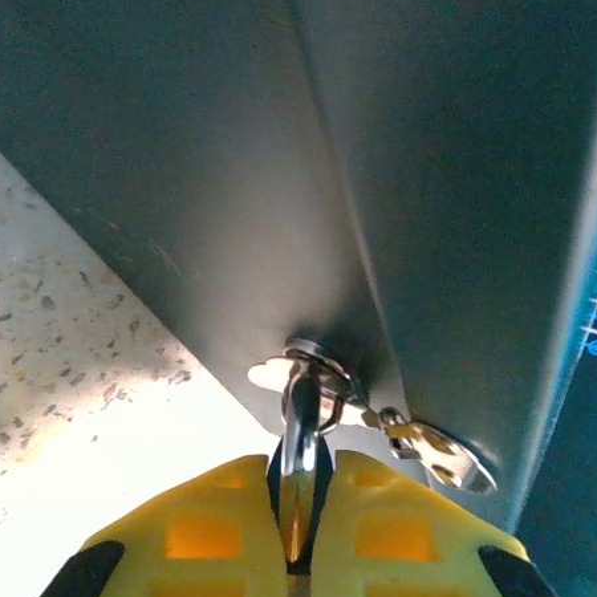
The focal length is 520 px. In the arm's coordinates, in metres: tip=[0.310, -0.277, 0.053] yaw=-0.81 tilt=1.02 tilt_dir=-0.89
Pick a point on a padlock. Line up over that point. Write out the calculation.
Padlock: pixel (299, 366)
Spot straight below the gripper: (142, 403)
Error right in the image ≈ 0.005 m
Error up in the image ≈ 0.023 m
Image right, in the arm's axes = (cos(yaw), sin(yaw)) = (cos(-0.81), sin(-0.81)) = (0.689, -0.724)
Image up, in the arm's axes = (-sin(yaw), cos(yaw)) = (0.724, 0.689)
Move = error right × image right + error up × image up = 0.005 × (0.689, -0.724) + 0.023 × (0.724, 0.689) = (0.020, 0.012) m
Goal = tip + move = (0.310, -0.277) + (0.020, 0.012) = (0.330, -0.265) m
Length of the move = √(0.020² + 0.012²) = 0.023 m
Already lined up (within 0.02 m)? 0.023 ≥ 0.02, so no
